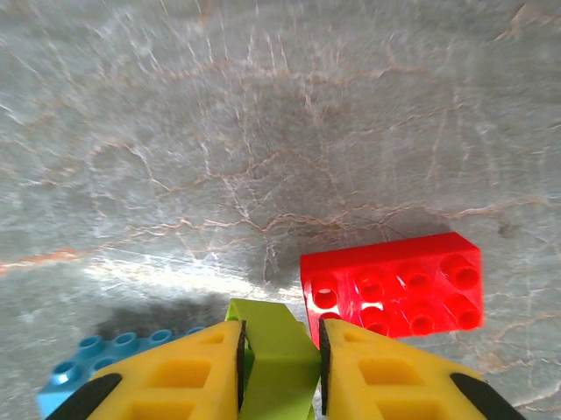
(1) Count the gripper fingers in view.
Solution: Two fingers.
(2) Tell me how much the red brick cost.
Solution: I can't tell the red brick's price from the photo.
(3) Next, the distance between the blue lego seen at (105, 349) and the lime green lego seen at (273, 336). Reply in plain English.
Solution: The actual distance between the blue lego seen at (105, 349) and the lime green lego seen at (273, 336) is close to 9.2 cm.
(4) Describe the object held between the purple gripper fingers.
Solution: The fingers are yellow, holding something green.
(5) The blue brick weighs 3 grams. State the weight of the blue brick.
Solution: The blue brick weighs 3 grams.
